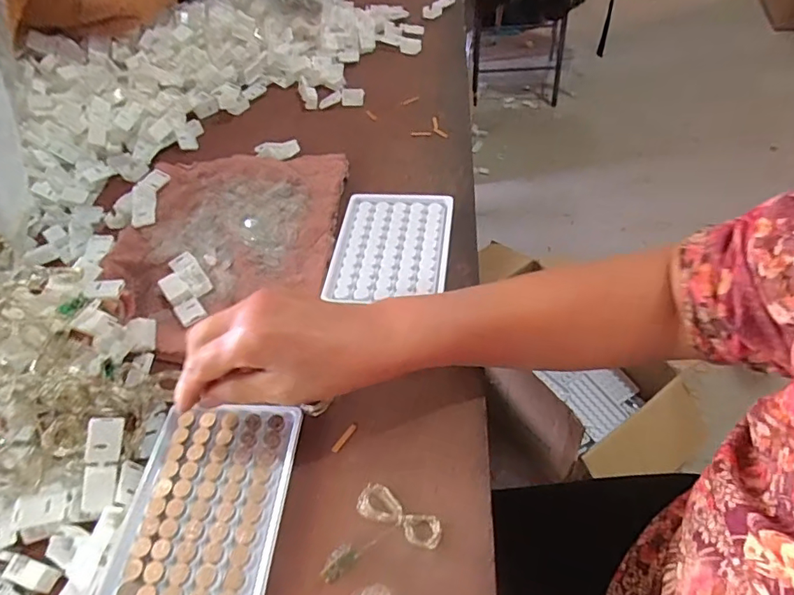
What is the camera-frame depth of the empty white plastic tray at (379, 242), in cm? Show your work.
Opposite edges: (334, 248), (449, 248)
True size across the view ~ 9.9 cm
Size in the image = 449 - 334 = 115 px
Focal length ~ 510 px
Depth = focal length * true size / size in the image = 510 * 9.9 / 115 = 43.9 cm
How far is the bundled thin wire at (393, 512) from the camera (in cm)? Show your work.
Opposite edges: (360, 493), (441, 538)
True size across the view ~ 5.4 cm
Size in the image = sqrt((441 - 360)**2 + (538 - 493)**2) = 93 px
Depth = focal length * true size / size in the image = 510 * 5.4 / 93 = 29.6 cm
